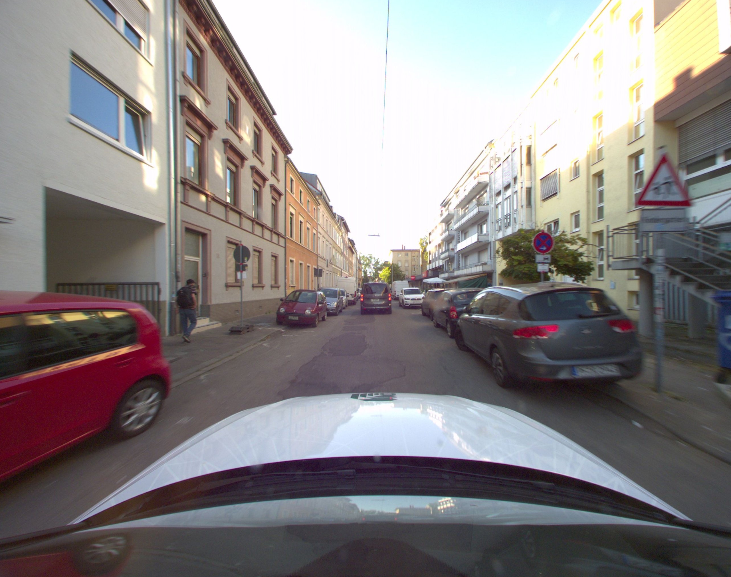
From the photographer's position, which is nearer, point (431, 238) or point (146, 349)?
point (146, 349)

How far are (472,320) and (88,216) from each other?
404 inches

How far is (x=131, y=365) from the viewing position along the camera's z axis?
9.69 feet

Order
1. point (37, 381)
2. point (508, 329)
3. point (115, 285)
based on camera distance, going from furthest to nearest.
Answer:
point (115, 285) > point (508, 329) > point (37, 381)

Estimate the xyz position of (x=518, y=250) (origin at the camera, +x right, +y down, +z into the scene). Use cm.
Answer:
(643, -158, 1145)

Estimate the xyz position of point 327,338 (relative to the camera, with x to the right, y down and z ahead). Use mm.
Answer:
(-1157, 1546, 8600)

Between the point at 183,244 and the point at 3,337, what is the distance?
300 inches

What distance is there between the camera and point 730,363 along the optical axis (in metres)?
3.82

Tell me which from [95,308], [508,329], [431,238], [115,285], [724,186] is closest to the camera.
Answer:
[95,308]

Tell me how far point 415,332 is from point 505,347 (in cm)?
553

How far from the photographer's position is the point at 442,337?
28.4 ft

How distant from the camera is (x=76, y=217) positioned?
779 centimetres

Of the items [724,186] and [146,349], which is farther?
[724,186]

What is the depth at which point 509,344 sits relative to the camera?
155 inches

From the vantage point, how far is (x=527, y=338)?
371cm

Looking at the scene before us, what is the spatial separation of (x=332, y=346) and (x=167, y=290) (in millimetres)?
5226

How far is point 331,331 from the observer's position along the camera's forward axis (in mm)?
10076

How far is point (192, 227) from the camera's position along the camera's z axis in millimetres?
9394

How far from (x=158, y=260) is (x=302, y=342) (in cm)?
484

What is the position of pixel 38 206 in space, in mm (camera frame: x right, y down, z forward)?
(-5940, -1464, 5140)

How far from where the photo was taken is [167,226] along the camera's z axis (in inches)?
325

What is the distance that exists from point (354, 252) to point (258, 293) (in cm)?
6570

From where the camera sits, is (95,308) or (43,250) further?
(43,250)
